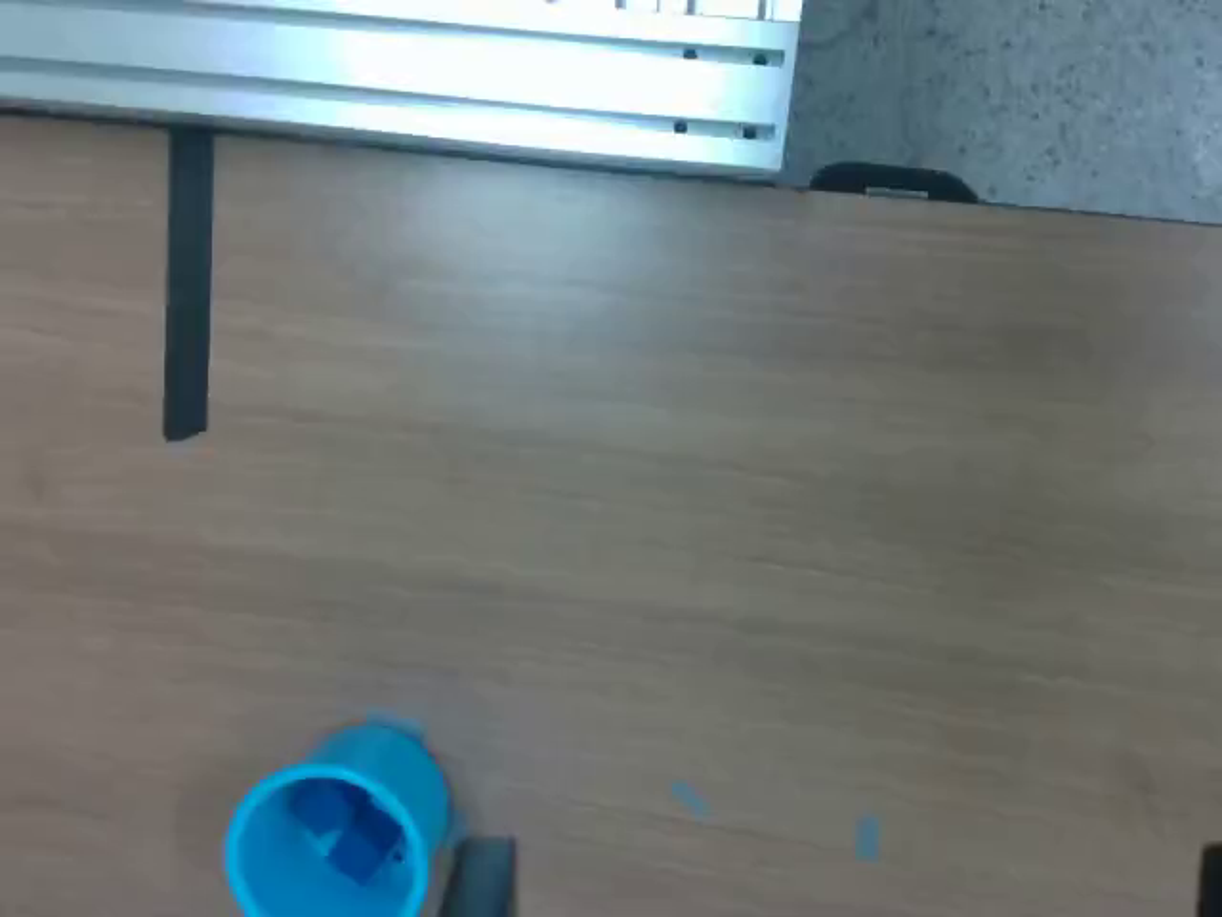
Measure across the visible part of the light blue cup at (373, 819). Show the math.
Actual size ≈ 10.7 cm
Opposite edges: (233, 819), (449, 819)
Size in the image = 449 - 233 = 216 px
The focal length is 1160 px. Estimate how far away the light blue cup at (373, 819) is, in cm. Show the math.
Distance = focal length * actual size / size in the image = 1160 * 10.7 / 216 = 57.5 cm
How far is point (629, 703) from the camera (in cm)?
60.5
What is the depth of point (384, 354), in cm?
59.0
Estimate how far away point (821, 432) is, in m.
0.571
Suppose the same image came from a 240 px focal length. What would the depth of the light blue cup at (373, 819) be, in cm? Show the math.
Distance = focal length * actual size / size in the image = 240 * 10.7 / 216 = 11.9 cm
